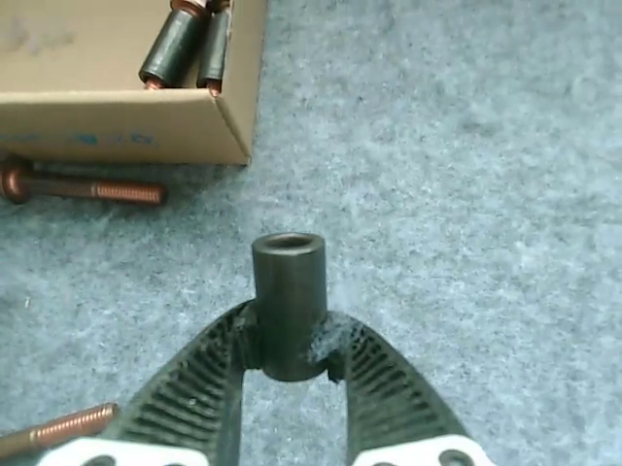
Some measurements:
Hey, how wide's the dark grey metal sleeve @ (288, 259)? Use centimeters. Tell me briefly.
The span of the dark grey metal sleeve @ (288, 259) from edge to edge is 1.9cm.
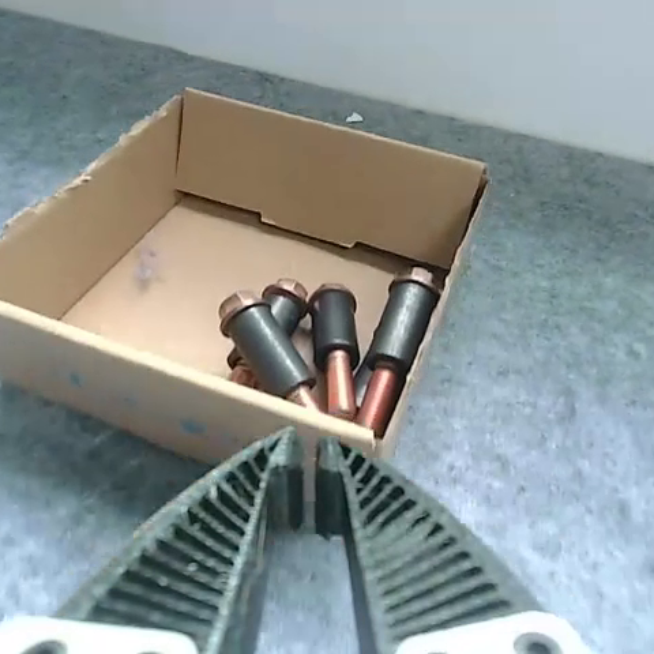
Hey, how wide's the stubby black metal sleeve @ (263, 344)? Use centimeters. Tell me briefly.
The span of the stubby black metal sleeve @ (263, 344) from edge to edge is 1.7cm.
